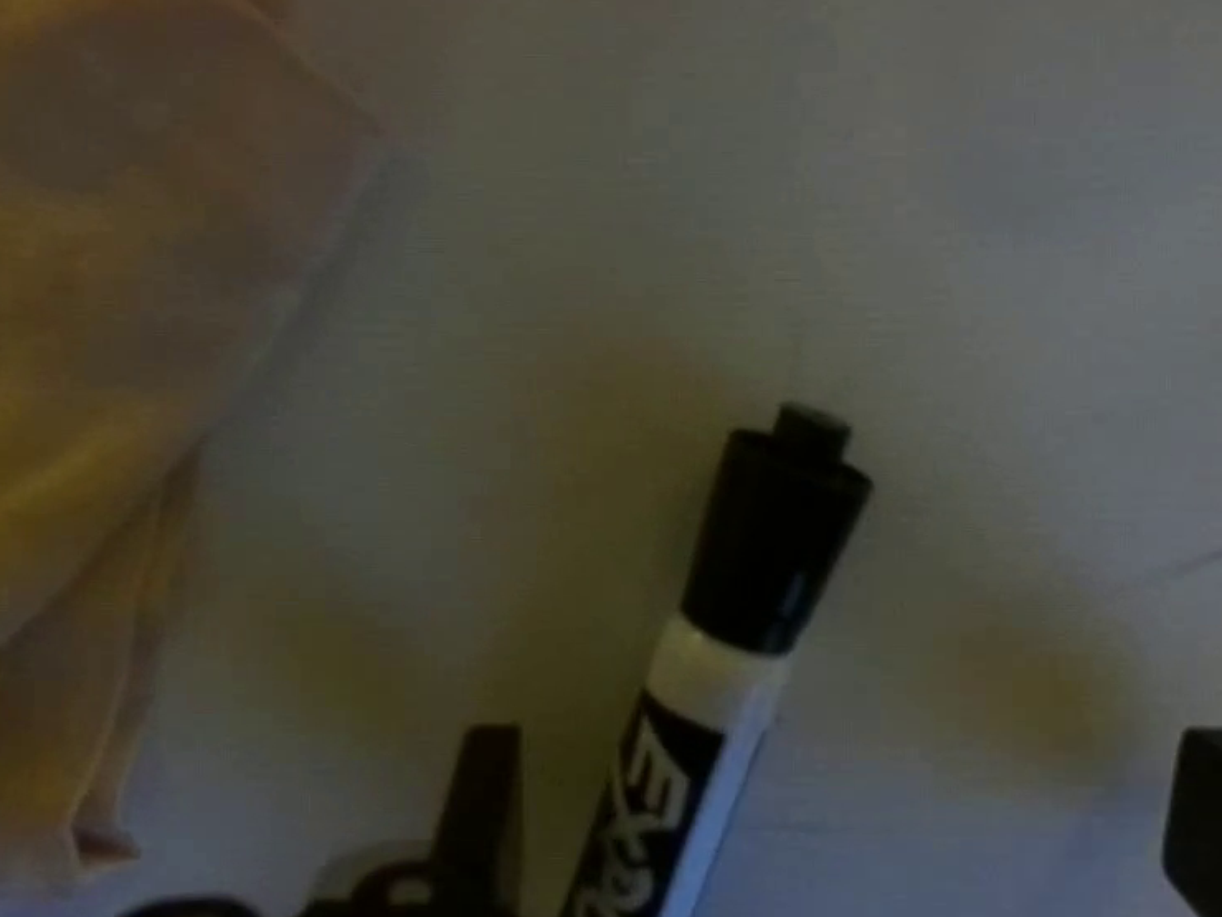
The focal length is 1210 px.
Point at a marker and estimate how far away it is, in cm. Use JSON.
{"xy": [788, 494], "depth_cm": 14.9}
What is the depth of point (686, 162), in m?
0.146
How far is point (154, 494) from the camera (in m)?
0.161
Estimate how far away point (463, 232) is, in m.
0.149
